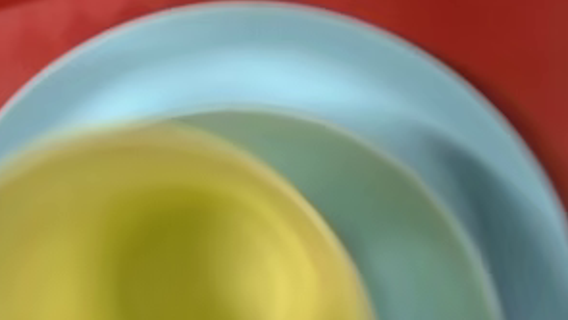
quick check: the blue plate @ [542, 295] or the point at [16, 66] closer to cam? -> blue plate @ [542, 295]
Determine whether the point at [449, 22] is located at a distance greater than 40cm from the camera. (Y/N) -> N
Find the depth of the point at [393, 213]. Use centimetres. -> 17.6
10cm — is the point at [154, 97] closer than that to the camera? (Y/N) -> N
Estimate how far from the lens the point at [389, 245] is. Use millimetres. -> 176
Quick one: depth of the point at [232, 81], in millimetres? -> 185
